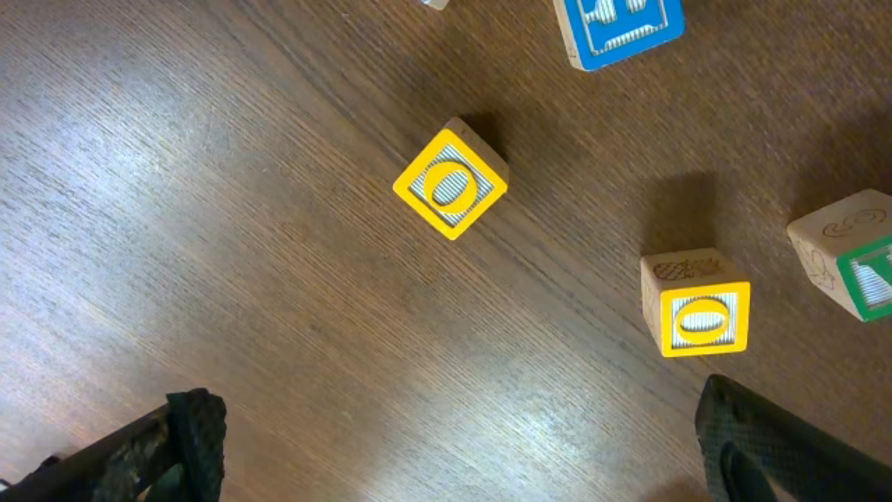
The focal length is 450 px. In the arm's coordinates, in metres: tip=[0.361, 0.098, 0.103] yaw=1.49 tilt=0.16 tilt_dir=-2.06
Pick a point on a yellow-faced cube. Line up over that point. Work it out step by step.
Yellow-faced cube: pixel (450, 183)
Where the gripper would land: (481, 231)
Gap right in the image ≈ -0.009 m
Gap up in the image ≈ 0.028 m
Image right, in the arm's axes = (cos(yaw), sin(yaw)) = (cos(1.49), sin(1.49)) = (0.081, 0.997)
Image up, in the arm's axes = (-sin(yaw), cos(yaw)) = (-0.997, 0.081)
Move = gap right × image right + gap up × image up = -0.009 × (0.081, 0.997) + 0.028 × (-0.997, 0.081) = (-0.029, -0.007) m
Goal = tip + move = (0.361, 0.098) + (-0.029, -0.007) = (0.332, 0.091) m
Length of the move = √((-0.029)² + (-0.007)²) = 0.030 m
Lined up before moving (within 0.02 m)? 0.030 ≥ 0.02, so no
